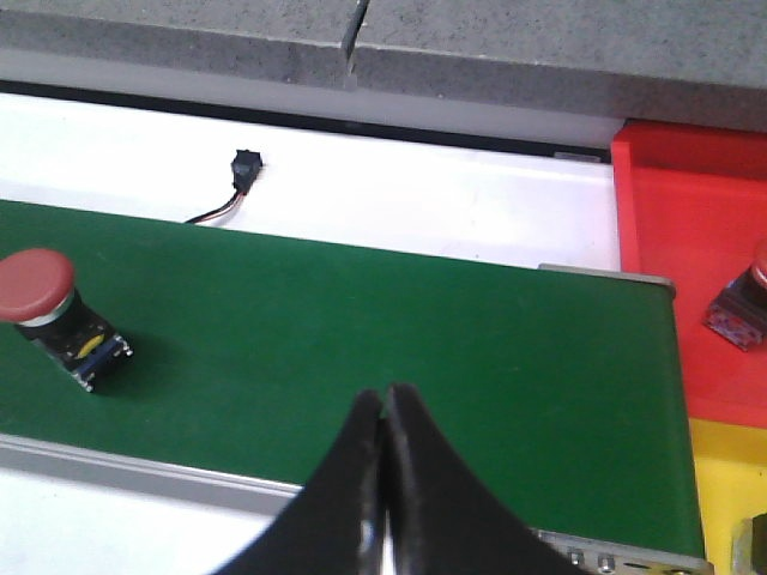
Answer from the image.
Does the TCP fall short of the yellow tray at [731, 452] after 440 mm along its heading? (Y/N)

N.

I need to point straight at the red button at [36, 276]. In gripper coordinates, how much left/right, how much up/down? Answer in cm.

Left 15.4 cm and down 2.1 cm.

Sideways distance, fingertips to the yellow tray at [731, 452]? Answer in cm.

Right 20.1 cm.

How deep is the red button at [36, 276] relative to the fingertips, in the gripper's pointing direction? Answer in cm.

14.4 cm.

